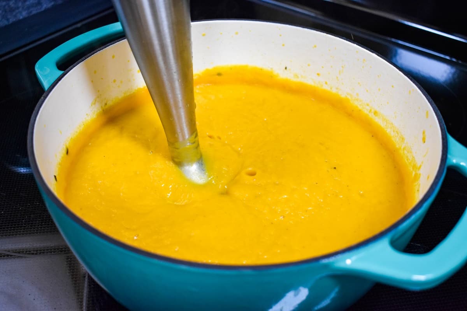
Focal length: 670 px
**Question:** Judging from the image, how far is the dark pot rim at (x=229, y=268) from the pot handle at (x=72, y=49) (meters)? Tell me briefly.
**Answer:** About 0.264 m apart.

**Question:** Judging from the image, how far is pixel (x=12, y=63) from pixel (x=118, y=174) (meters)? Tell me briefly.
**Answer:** About 0.180 m apart.

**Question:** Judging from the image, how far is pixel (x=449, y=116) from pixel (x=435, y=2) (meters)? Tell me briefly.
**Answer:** About 0.106 m apart.

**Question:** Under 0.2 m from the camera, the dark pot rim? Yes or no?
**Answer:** No.

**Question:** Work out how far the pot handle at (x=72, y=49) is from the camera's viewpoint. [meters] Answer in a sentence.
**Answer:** The depth is 0.549 m.

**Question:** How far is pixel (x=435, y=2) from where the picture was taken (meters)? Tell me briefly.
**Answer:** About 0.603 m.

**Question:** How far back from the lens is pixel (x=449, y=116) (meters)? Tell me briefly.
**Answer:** Roughly 0.585 m.

